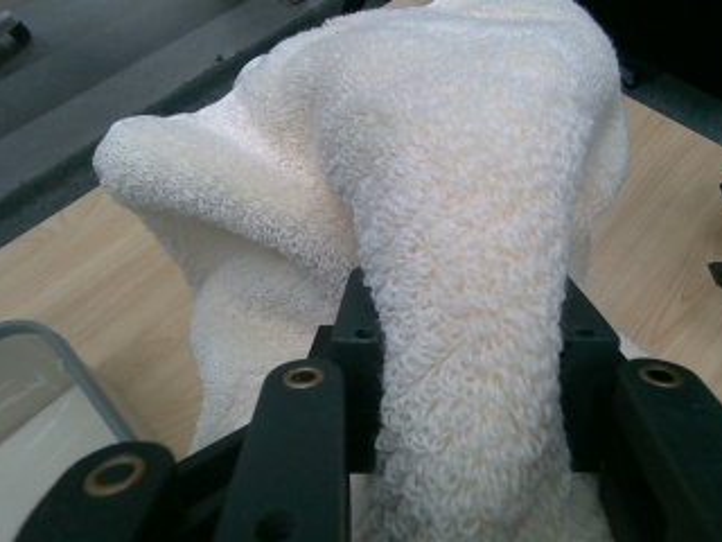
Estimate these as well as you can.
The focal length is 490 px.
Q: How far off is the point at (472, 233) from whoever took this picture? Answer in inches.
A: 3.1 in.
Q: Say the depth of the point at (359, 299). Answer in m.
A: 0.091 m.
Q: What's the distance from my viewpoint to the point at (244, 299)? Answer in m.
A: 0.146 m.
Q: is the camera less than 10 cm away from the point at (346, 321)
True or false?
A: True.
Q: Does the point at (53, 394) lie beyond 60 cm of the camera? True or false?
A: False.
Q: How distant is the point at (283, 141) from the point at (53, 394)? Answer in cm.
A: 34.0 cm.
